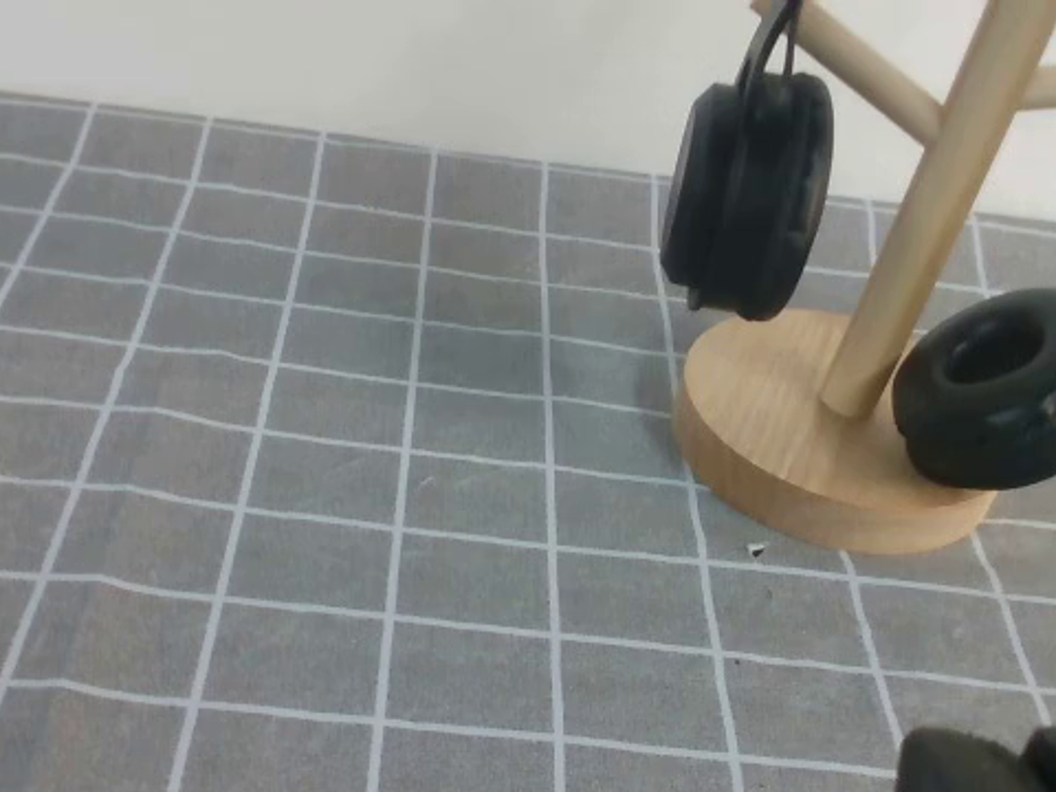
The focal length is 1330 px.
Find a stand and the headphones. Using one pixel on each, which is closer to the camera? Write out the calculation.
Stand: pixel (782, 416), depth ≈ 47.4 cm
Headphones: pixel (757, 141), depth ≈ 41.7 cm
Compare the depths: 41.7 < 47.4
Closer to the camera: headphones
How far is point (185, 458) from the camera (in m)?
0.45
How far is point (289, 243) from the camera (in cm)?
55.9
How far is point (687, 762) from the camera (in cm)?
37.6
